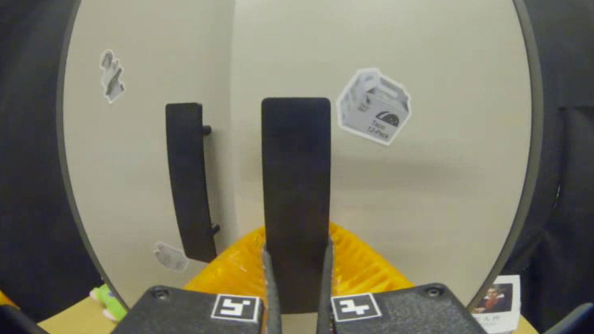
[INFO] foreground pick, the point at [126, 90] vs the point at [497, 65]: The point at [497, 65]
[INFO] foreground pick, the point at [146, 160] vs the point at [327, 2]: The point at [327, 2]
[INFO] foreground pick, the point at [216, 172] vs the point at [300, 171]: The point at [300, 171]
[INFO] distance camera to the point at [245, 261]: 0.105 m
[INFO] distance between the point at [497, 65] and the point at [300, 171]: 0.161 m
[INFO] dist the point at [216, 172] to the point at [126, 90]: 0.129 m
